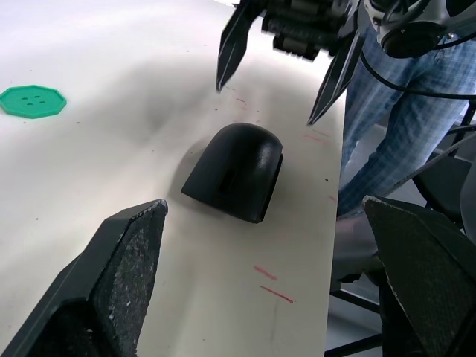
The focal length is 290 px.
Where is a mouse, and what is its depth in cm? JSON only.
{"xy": [236, 170], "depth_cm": 21.7}
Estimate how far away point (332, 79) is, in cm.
18.6
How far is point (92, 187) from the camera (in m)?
0.205
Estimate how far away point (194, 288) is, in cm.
16.9
